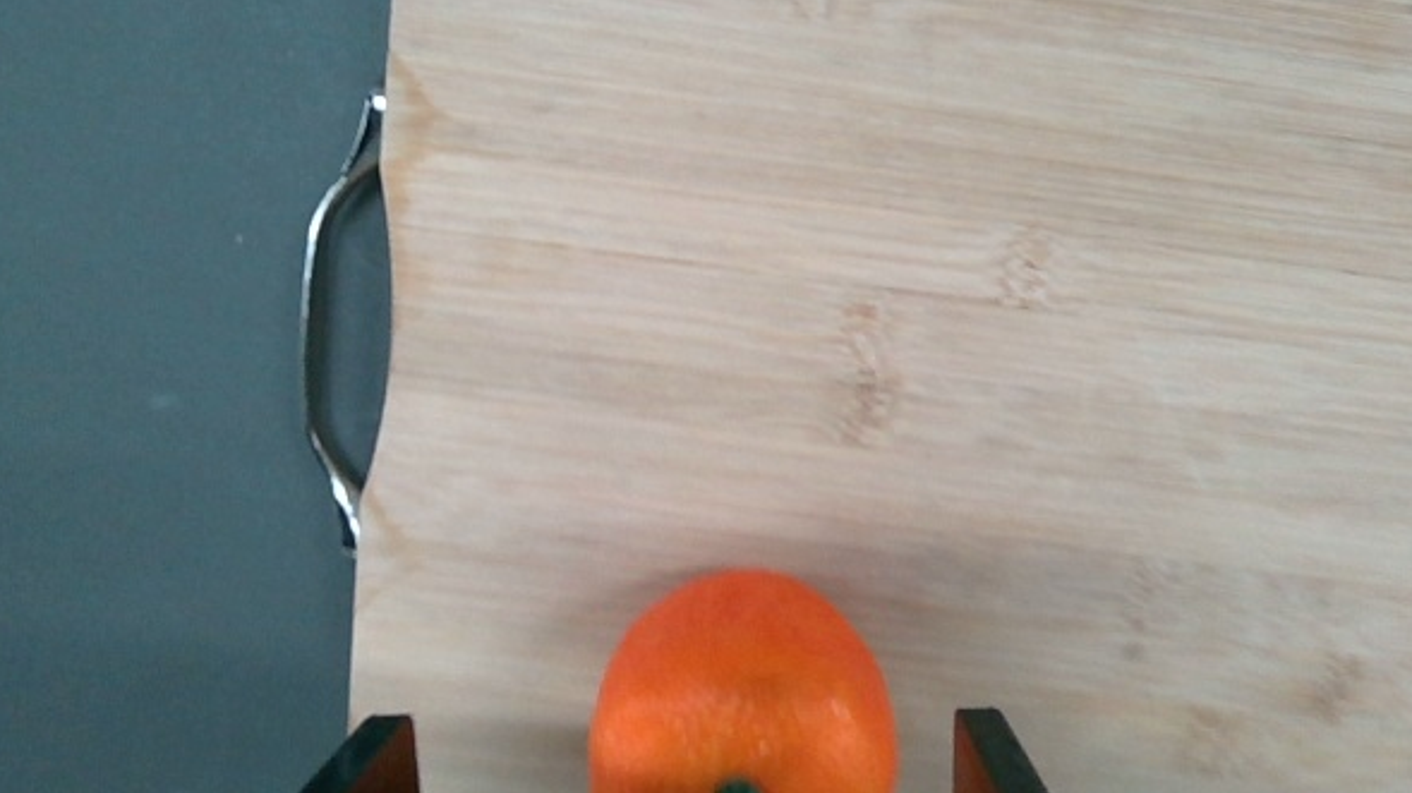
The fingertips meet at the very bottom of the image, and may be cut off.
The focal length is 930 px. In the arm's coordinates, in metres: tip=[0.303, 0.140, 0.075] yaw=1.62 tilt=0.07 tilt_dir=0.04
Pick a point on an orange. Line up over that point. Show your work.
Orange: at (744, 722)
Where the gripper would land: (694, 730)
Gap right in the image ~ 0.009 m
Gap up in the image ~ 0.002 m
Image right, in the arm's axes = (cos(yaw), sin(yaw)) = (cos(1.62), sin(1.62)) = (-0.049, 0.999)
Image up, in the arm's axes = (-sin(yaw), cos(yaw)) = (-0.999, -0.049)
Move = gap right * image right + gap up * image up = 0.009 * (-0.049, 0.999) + 0.002 * (-0.999, -0.049) = (-0.002, 0.009) m
New position = tip + move = (0.303, 0.140) + (-0.002, 0.009) = (0.301, 0.149) m
Distance to move = sqrt((-0.002)**2 + 0.009**2) = 0.009 m
Lined up already (within 0.02 m)? 0.009 < 0.02, so yes
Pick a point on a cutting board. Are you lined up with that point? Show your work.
Cutting board: at (998, 257)
Where the gripper would land: (694, 730)
Gap right in the image ~ 0.071 m
Gap up in the image ~ 0.091 m
Image right, in the arm's axes = (cos(yaw), sin(yaw)) = (cos(1.62), sin(1.62)) = (-0.049, 0.999)
Image up, in the arm's axes = (-sin(yaw), cos(yaw)) = (-0.999, -0.049)
Move = gap right * image right + gap up * image up = 0.071 * (-0.049, 0.999) + 0.091 * (-0.999, -0.049) = (-0.094, 0.066) m
New position = tip + move = (0.303, 0.140) + (-0.094, 0.066) = (0.209, 0.206) m
Distance to move = sqrt((-0.094)**2 + 0.066**2) = 0.115 m
Lined up (within 0.02 m)? 0.115 >= 0.02, so no
